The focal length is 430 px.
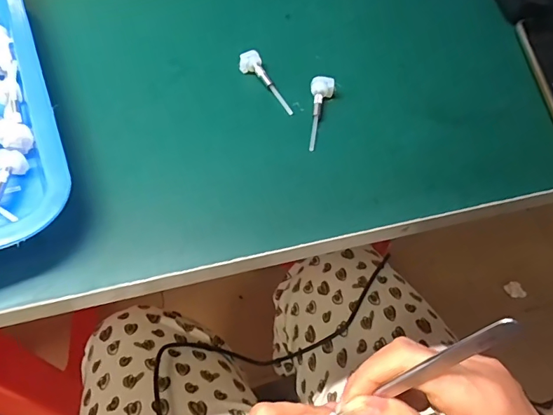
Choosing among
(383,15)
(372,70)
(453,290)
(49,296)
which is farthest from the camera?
(453,290)

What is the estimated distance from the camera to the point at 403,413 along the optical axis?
0.222m

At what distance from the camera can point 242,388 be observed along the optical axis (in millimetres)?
494

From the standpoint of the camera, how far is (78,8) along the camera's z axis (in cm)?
40.6

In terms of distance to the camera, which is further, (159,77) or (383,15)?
(383,15)

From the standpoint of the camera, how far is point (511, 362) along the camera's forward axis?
98.2cm

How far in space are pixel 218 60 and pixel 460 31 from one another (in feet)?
0.743

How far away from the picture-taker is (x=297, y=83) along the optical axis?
1.183 ft

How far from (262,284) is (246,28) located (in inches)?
27.60

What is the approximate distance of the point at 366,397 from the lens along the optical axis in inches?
8.97

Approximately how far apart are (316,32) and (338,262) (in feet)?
0.945

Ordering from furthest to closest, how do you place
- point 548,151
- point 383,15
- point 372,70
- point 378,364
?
point 383,15 → point 372,70 → point 548,151 → point 378,364

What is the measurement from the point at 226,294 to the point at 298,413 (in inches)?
29.40

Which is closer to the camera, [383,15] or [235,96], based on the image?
[235,96]

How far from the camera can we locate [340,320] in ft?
1.670

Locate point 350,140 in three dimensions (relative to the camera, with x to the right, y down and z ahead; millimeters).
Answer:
(57, -52, 335)

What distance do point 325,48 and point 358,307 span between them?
0.292 m

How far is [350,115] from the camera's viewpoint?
0.349 meters

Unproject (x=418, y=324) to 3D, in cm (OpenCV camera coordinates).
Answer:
(16.0, 13.3, 49.1)

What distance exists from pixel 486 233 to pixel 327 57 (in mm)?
825

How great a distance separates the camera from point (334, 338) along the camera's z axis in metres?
0.499

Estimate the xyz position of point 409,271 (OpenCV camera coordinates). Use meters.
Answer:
(0.325, 0.156, 1.059)

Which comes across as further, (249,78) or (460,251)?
(460,251)
